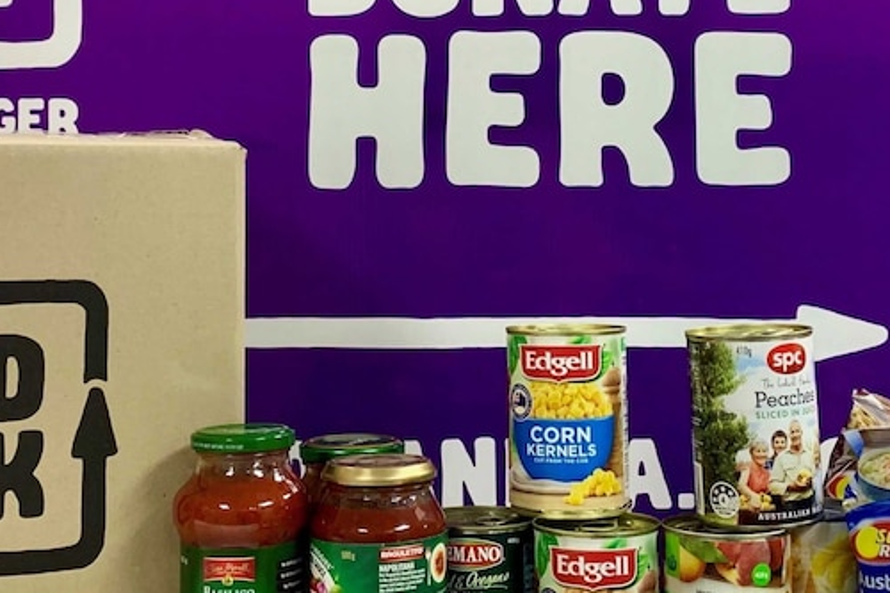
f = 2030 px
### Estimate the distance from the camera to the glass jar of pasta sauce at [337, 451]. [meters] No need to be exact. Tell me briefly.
1.3 m, roughly.

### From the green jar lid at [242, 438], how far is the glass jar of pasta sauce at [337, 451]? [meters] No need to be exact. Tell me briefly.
The distance is about 0.1 m.

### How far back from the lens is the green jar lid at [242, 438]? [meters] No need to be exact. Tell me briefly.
About 1.2 m.

